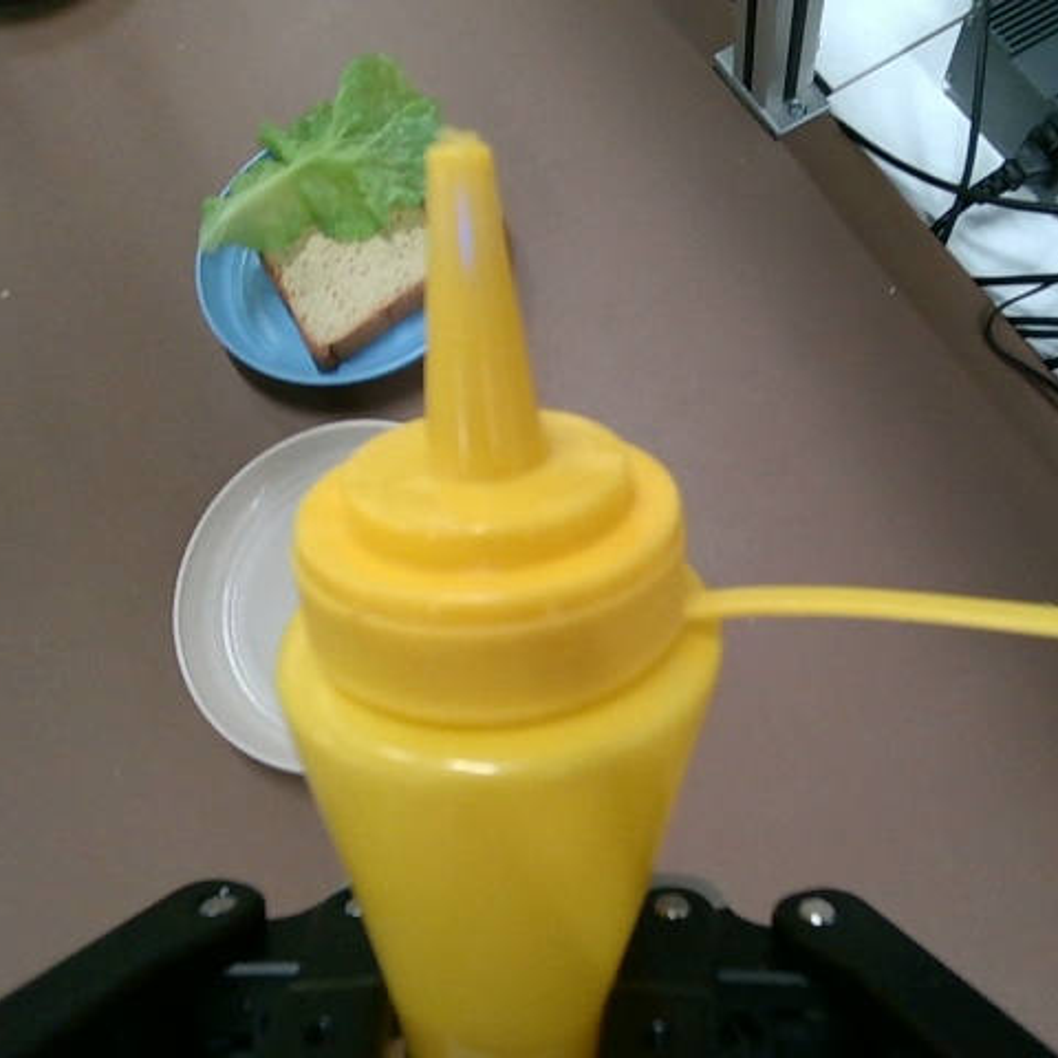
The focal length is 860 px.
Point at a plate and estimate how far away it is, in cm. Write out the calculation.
Pixel: (234, 596)
Opposite edges: (222, 735), (304, 433)
Size in pixels = sqrt((304 - 222)^2 + (735 - 433)^2) = 313 px
Actual size ≈ 17.5 cm
Distance = focal length * actual size / size in pixels = 860 * 17.5 / 313 = 48.1 cm
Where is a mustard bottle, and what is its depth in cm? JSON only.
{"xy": [499, 671], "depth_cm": 6.7}
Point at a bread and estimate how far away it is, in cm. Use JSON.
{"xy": [347, 292], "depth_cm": 52.8}
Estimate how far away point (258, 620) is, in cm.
48.5
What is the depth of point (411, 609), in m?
0.07
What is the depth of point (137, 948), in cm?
9.3
